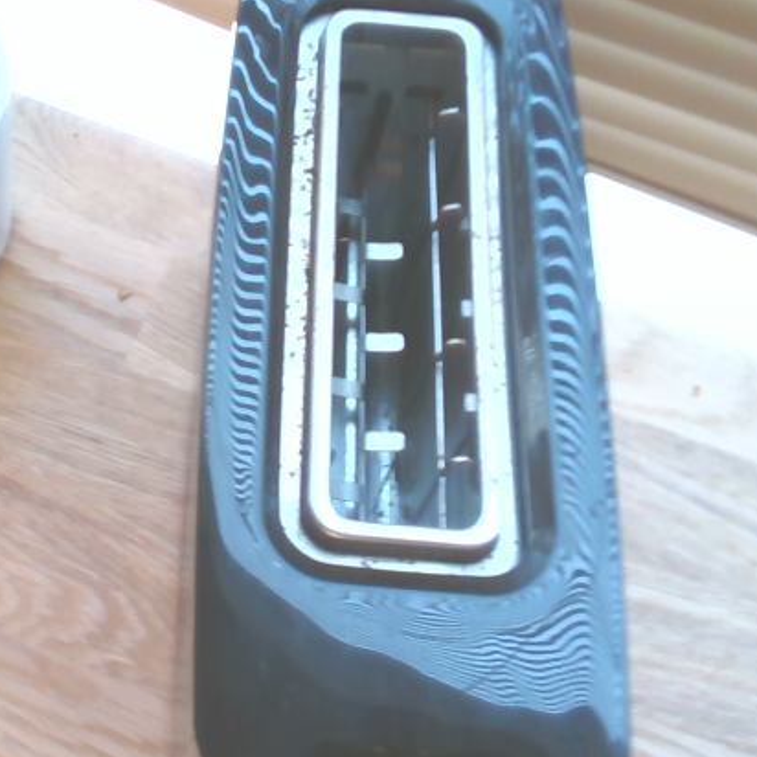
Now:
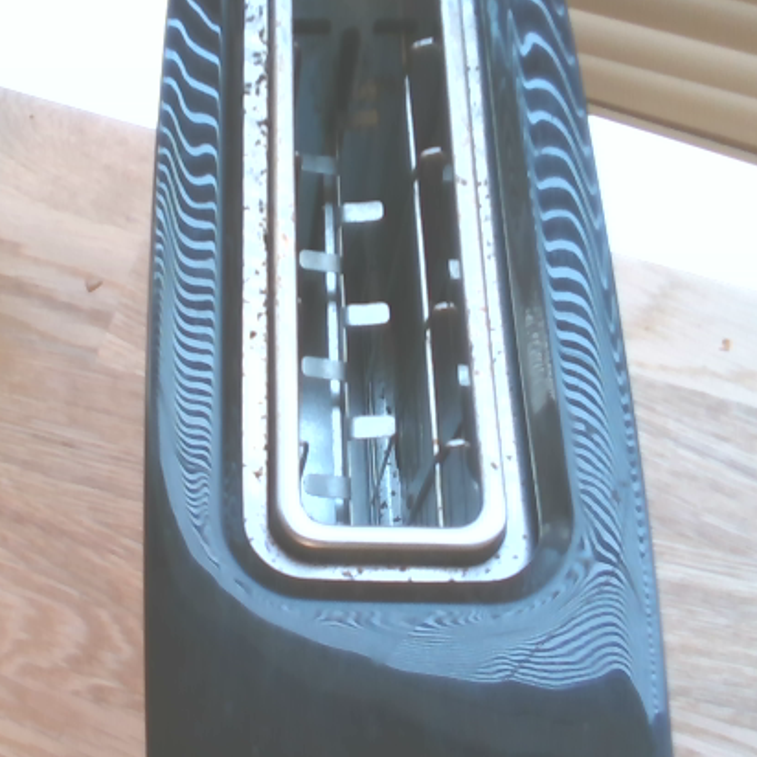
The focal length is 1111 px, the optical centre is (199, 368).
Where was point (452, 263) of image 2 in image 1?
[464, 303]
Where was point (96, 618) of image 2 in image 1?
[113, 599]
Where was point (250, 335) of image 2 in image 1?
[290, 354]
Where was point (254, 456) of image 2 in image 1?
[290, 458]
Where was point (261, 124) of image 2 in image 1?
[307, 172]
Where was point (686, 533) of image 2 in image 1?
[651, 558]
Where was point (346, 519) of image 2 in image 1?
[357, 519]
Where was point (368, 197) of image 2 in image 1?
[389, 238]
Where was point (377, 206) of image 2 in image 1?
[398, 248]
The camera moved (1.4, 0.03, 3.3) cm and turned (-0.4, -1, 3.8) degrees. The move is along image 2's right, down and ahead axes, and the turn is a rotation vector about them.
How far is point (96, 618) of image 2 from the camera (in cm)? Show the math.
In image 1: (113, 599)
Lens distortion: small
Corrected for the turn = (113, 599) rotated by (0.4, 1, -3.8) degrees = (148, 595)
Disparity in x = 148 − 96 = 52 px
Pixels from centre = 148 − 199 = -51 px
Depth = (focal length × move right − pixels from centre × move ahead) / disparity = (1111 × 1.4 − (-51) × 3.3) / 52 = (1555.4 − (-168.3)) / 52 = 1723.7 / 52 = 33.1 cm
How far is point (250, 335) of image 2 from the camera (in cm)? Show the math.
In image 1: (290, 354)
Lens distortion: small
Corrected for the turn = (290, 354) rotated by (0.4, 1, -3.8) degrees = (308, 340)
Disparity in x = 308 − 250 = 58 px
Pixels from centre = 308 − 199 = 109 px
Depth = (focal length × move right − pixels from centre × move ahead) / disparity = (1111 × 1.4 − 109 × 3.3) / 58 = (1555.4 − 359.7) / 58 = 1195.7 / 58 = 20.6 cm
